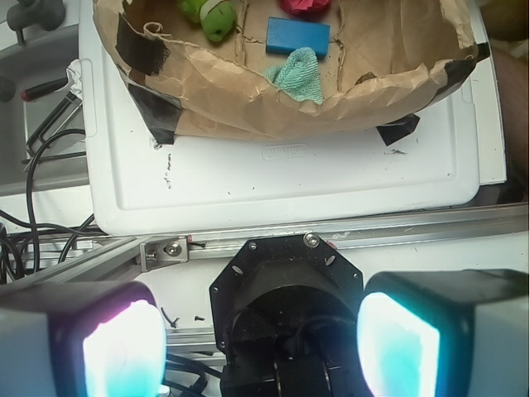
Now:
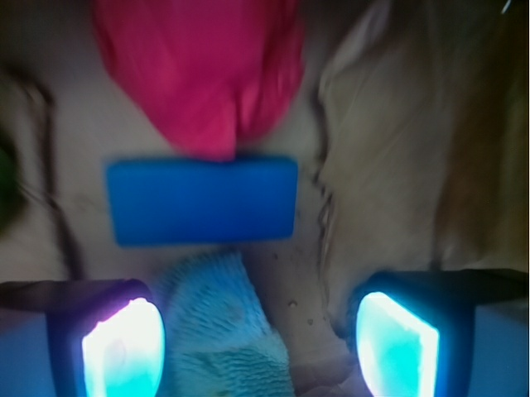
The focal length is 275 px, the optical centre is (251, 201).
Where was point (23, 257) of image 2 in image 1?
[225, 54]
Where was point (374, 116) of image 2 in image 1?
[360, 21]
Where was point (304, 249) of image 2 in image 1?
[331, 71]
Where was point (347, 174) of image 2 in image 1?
[350, 41]
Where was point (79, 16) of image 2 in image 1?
out of view
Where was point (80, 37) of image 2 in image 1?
out of view
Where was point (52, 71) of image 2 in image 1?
out of view
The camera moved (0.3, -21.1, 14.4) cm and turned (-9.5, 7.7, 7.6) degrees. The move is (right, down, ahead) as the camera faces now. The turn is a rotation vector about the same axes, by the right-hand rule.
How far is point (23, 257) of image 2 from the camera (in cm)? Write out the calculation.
Match in image 1: (225, 54)
Lens distortion: too large to triangulate
Depth by eye ~ 9.9 cm
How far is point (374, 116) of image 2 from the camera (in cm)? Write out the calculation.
Match in image 1: (360, 21)
Lens distortion: too large to triangulate
Depth by eye ~ 10.4 cm
